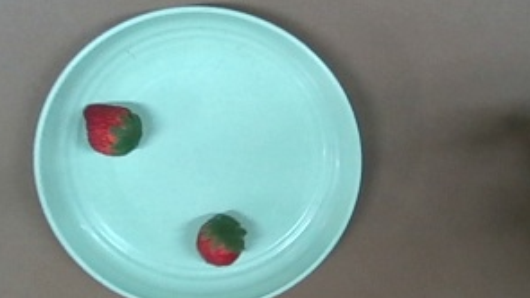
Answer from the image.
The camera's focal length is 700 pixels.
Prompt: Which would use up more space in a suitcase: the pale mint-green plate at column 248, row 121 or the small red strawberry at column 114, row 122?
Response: the pale mint-green plate

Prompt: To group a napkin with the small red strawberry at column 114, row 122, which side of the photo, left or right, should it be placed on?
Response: left

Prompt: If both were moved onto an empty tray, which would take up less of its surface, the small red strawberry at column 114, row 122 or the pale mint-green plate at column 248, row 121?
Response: the small red strawberry

